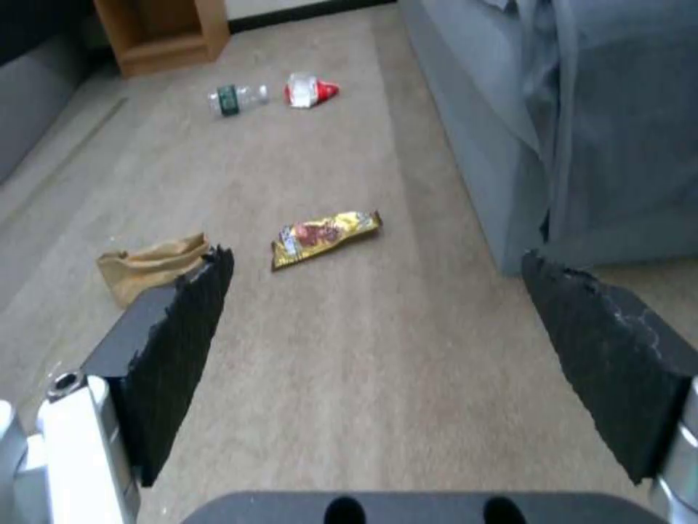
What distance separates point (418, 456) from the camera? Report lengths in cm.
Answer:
~40.1 cm
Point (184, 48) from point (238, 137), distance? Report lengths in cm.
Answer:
~70.9 cm
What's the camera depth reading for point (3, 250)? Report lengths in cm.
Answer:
~78.4 cm
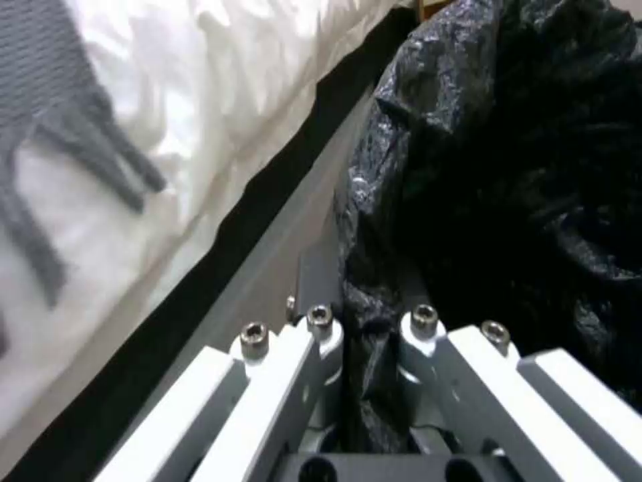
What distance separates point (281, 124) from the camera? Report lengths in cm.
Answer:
~51.1 cm
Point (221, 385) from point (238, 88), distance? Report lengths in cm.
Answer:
~39.0 cm
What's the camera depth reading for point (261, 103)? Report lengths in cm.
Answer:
~45.7 cm
